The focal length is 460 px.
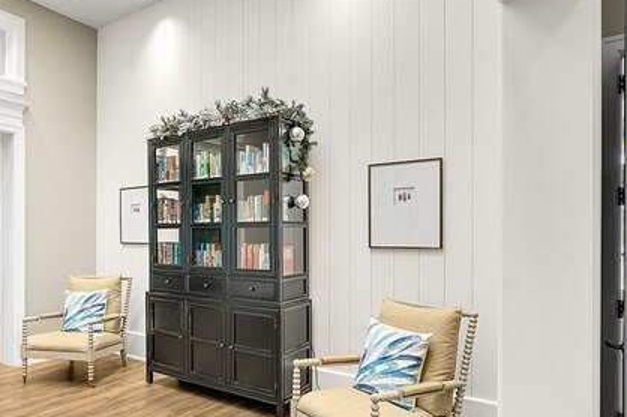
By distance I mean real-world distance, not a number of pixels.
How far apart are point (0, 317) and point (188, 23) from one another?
149 inches

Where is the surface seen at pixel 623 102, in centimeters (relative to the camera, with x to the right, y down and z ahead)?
(134, -45, 221)

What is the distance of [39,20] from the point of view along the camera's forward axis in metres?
4.99

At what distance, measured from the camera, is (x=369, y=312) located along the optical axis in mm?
3637

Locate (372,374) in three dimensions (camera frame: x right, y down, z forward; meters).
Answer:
(0.35, 1.01, 2.79)

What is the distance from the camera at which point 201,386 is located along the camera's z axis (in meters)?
3.92

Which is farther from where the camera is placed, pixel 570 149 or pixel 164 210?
pixel 164 210

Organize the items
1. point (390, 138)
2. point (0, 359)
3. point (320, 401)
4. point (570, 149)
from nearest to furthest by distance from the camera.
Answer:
1. point (570, 149)
2. point (320, 401)
3. point (390, 138)
4. point (0, 359)

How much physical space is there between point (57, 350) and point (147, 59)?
127 inches

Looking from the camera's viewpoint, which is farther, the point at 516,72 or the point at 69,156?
the point at 69,156

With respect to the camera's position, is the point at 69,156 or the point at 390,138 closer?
the point at 390,138

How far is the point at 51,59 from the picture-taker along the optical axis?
5.07 m

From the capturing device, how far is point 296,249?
3743 mm

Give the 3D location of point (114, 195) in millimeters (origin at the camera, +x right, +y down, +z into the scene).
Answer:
(-2386, -151, 5278)

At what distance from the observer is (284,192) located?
3598 mm

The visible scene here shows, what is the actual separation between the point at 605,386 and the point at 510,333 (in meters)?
0.90

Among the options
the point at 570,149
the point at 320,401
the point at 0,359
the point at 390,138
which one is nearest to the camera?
the point at 570,149

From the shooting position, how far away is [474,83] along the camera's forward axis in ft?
11.0

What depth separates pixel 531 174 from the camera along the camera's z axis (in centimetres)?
215

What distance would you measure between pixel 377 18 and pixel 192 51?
2015 millimetres

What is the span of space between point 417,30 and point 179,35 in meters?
2.60

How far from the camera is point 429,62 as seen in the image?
3493 millimetres

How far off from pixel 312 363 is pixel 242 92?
8.77ft
